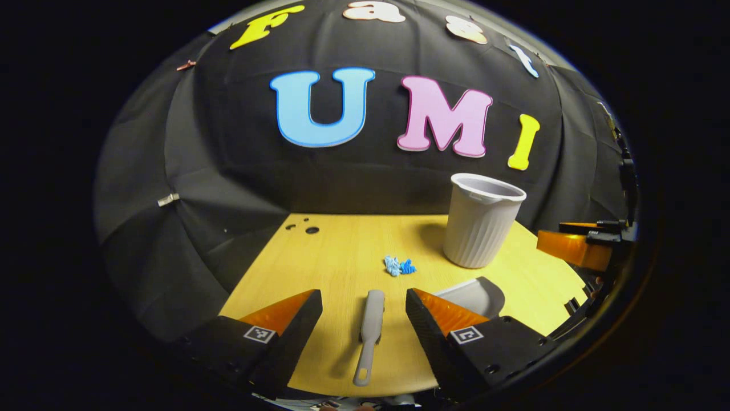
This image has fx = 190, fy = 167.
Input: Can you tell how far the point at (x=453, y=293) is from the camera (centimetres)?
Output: Approximately 36.4 centimetres.
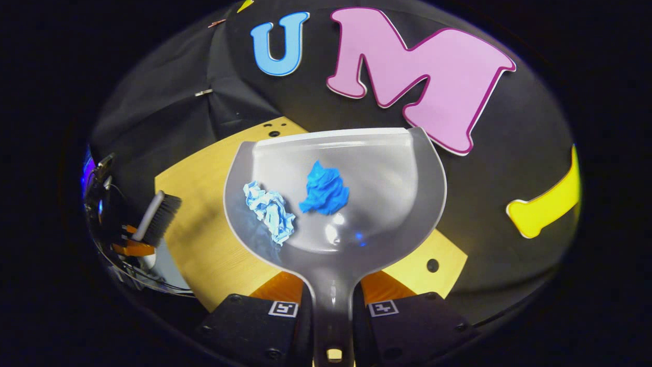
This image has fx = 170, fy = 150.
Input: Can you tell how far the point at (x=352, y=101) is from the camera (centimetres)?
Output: Approximately 30.0 centimetres.
